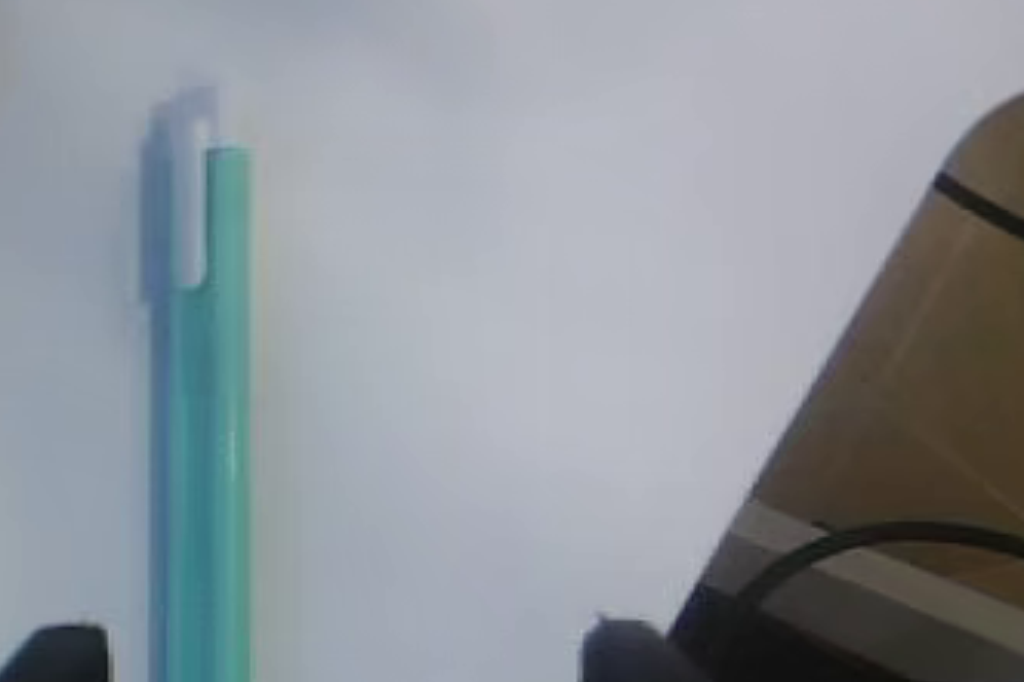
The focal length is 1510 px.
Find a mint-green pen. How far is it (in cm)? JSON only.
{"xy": [205, 288], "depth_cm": 26.4}
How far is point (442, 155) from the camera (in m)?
0.291
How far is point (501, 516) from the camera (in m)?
0.285
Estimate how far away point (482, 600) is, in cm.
28.2
